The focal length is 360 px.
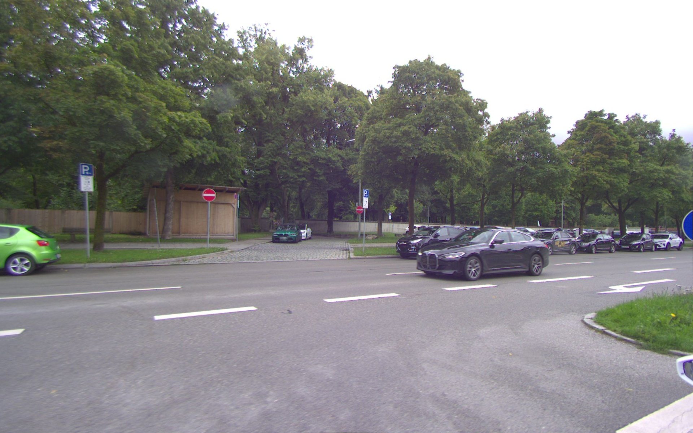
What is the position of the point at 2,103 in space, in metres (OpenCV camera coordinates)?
(-15.38, -4.94, 15.77)

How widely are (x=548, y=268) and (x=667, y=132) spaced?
32.6 metres

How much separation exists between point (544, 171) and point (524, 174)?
113cm

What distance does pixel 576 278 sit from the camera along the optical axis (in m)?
10.1

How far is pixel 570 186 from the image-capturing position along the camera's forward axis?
1130 inches

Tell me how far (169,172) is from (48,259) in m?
11.8

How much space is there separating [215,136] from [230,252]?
805 cm

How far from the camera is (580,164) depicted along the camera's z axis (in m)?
27.6

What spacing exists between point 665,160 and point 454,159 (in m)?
28.7

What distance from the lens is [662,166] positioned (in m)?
30.2

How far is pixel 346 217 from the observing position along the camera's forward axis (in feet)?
172

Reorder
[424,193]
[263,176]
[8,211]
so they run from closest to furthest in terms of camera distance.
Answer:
[8,211]
[263,176]
[424,193]

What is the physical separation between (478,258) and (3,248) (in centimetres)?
1330

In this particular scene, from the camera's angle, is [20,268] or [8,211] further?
[8,211]

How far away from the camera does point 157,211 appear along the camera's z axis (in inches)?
1004

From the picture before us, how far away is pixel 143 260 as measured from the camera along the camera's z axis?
43.5 feet

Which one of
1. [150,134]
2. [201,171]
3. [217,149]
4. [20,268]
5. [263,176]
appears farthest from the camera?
[263,176]

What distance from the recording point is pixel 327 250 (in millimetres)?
19060

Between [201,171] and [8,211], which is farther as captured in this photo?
[8,211]

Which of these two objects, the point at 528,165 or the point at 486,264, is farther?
the point at 528,165

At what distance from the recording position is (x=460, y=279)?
31.1 ft

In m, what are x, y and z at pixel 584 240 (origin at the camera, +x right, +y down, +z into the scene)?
(16.59, 1.43, 25.05)

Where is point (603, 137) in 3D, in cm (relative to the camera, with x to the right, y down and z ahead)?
(1965, -607, 2748)
